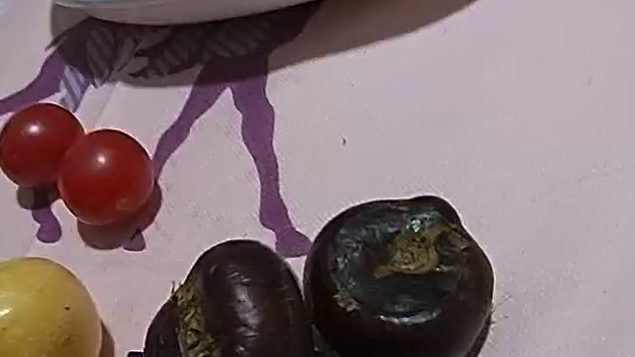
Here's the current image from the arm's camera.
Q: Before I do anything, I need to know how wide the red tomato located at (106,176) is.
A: 28 millimeters
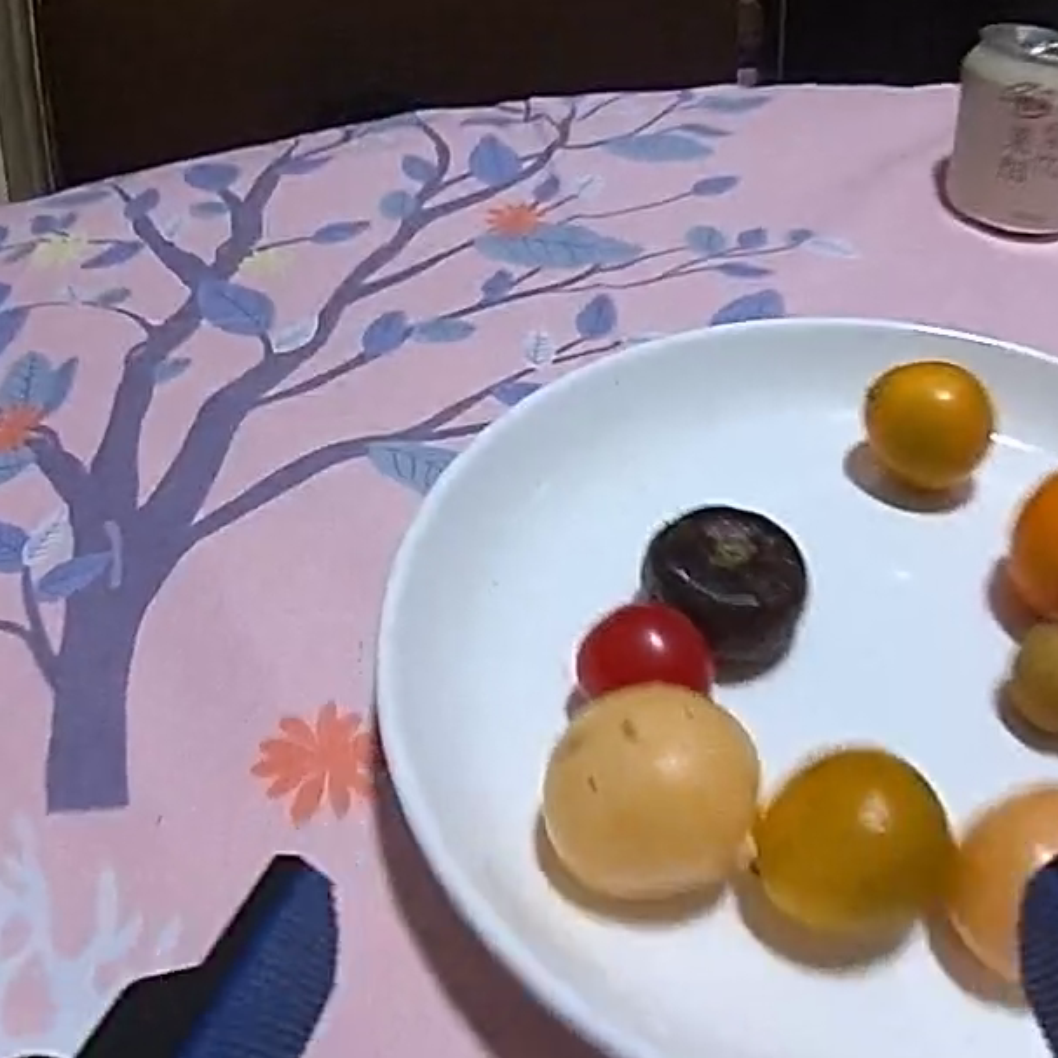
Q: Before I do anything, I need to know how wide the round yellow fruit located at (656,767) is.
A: 41 millimeters
